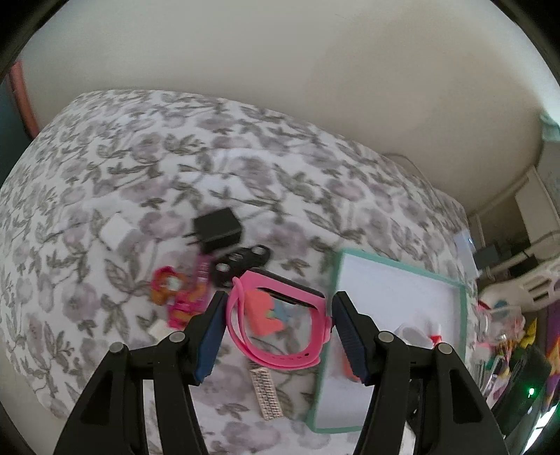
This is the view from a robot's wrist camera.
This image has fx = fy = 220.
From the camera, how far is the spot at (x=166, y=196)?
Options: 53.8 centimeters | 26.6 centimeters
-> 26.6 centimeters
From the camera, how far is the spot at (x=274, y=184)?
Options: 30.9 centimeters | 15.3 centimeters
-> 30.9 centimeters
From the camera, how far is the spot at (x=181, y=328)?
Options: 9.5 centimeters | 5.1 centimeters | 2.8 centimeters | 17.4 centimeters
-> 17.4 centimeters
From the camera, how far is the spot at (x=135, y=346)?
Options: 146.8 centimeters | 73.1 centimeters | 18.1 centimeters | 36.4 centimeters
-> 18.1 centimeters
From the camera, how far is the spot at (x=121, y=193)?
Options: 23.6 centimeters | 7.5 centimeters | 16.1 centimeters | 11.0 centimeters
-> 23.6 centimeters
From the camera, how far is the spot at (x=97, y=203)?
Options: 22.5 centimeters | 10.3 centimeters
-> 22.5 centimeters
